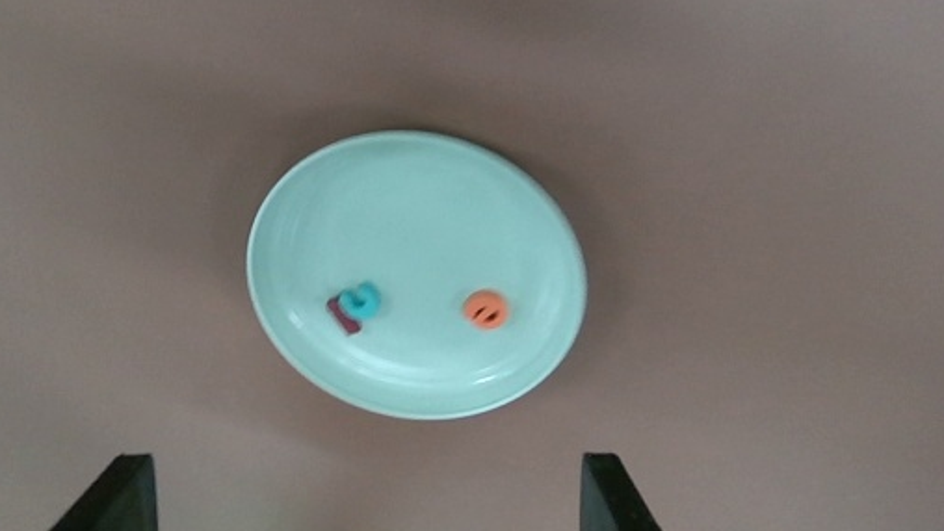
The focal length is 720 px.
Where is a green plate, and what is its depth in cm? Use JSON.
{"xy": [430, 218], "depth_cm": 42.2}
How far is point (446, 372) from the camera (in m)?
0.463
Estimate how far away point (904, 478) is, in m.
0.467
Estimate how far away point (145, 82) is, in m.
0.413
